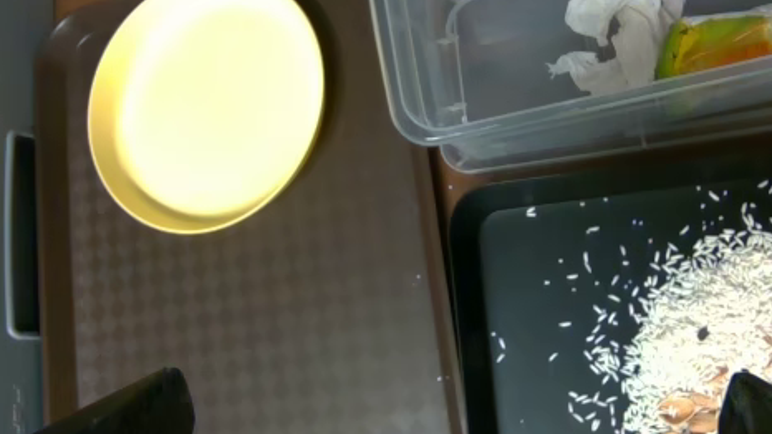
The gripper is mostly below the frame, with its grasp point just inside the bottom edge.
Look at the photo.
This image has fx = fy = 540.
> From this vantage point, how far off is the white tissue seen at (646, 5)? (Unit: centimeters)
About 28.3 centimetres from the camera.
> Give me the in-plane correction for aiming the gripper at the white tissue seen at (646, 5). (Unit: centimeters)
Jog 10.3 centimetres to the right and 5.7 centimetres up.
